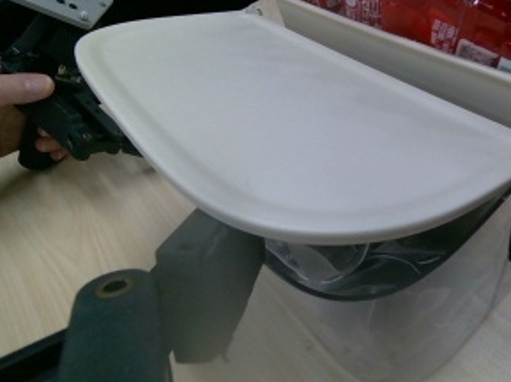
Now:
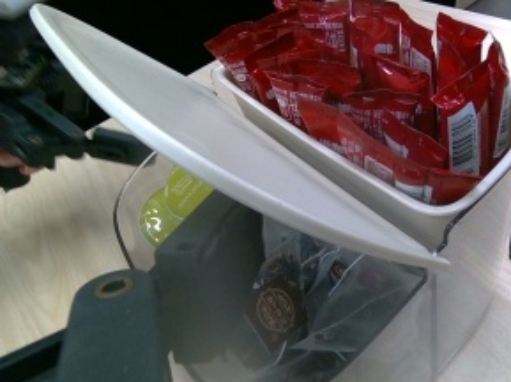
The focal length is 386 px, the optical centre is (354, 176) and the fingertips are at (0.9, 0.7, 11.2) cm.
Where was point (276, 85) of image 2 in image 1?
out of view
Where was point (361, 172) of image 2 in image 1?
[455, 58]
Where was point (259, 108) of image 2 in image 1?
[324, 14]
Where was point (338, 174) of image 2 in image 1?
[423, 73]
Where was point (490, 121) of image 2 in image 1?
out of view
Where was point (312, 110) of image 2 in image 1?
out of view
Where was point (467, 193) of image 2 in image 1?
out of view
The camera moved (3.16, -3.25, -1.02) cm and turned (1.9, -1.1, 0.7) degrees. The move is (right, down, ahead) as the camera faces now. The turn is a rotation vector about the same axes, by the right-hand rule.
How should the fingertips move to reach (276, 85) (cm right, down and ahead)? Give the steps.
In image 1: out of view, so can't triangulate
Depth by eye ≈ 15.6 cm
Right of the camera = (x - centre x) * depth / focal length = (276 - 354) * 15.6 / 386 = -3.2 cm
Down from the camera = (y - centre y) * depth / focal length = (85 - 176) * 15.6 / 386 = -3.7 cm
From the fingertips = (right, down, depth) - fingertips = (-3.2, -3.7, 15.6) - (0.9, 0.7, 11.2) = (-4.1, -4.4, 4.4) cm
If I closed now, would that point be between the fingertips? no
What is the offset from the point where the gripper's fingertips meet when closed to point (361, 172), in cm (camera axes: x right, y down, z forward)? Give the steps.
In image 1: (455, 58)
Lens distortion: small
Without the rotation = (455, 58) rotated by (-1.9, 1.1, -0.7) degrees = (461, 70)
Parallax in y = 70 - 172 = -102 px
Pixels from centre = 70 - 176 = -106 px
Depth = (focal length * move down - pixels from centre * move ahead) / parallax = (386 * (-3.25) - (-106) * (-1.02)) / (-102) = (-1254.5 - 108.12) / (-102) = -1362.62 / (-102) = 13.4 cm
Right of the camera = (x - centre x) * depth / focal length = (361 - 354) * 13.4 / 386 = 0.2 cm
Down from the camera = (y - centre y) * depth / focal length = (172 - 176) * 13.4 / 386 = -0.1 cm
From the fingertips = (right, down, depth) - fingertips = (0.2, -0.1, 13.4) - (0.9, 0.7, 11.2) = (-0.7, -0.8, 2.2) cm
If I closed now, would that point be between the fingertips? no
